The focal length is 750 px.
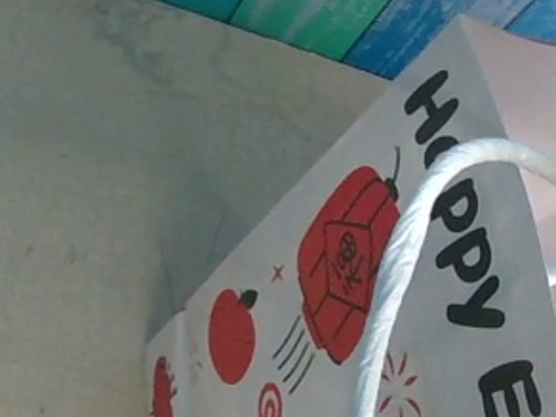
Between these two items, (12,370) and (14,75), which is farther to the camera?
(14,75)

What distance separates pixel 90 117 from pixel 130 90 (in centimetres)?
3.4

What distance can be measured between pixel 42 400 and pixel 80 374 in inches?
0.84

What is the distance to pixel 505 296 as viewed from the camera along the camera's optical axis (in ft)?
0.50

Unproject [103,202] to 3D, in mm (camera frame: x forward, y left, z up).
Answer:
(412, 93, 3)

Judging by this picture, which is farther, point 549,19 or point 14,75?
point 549,19

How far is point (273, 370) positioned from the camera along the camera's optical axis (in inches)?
9.79

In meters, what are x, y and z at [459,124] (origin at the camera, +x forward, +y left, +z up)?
(0.176, -0.044, 0.020)

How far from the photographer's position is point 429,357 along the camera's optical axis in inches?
6.70

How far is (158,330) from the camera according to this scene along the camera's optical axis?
0.39m

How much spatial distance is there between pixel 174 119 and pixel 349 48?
0.17 metres

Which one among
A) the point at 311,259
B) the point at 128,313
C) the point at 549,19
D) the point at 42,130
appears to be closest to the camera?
the point at 311,259

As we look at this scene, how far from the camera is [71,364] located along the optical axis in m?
0.36

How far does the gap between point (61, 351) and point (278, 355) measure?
0.520 ft

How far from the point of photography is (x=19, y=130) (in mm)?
409

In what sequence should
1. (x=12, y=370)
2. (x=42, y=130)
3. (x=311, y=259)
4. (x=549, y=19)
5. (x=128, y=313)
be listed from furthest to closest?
(x=549, y=19) → (x=42, y=130) → (x=128, y=313) → (x=12, y=370) → (x=311, y=259)

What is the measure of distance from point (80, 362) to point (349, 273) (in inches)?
7.88

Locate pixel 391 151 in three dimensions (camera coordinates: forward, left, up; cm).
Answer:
(20.0, -3.1, 1.5)

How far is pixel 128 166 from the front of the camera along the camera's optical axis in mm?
429

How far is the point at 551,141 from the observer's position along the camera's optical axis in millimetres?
221

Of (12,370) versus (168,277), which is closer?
(12,370)

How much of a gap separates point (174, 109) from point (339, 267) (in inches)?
10.61

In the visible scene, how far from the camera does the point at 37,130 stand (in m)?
0.41
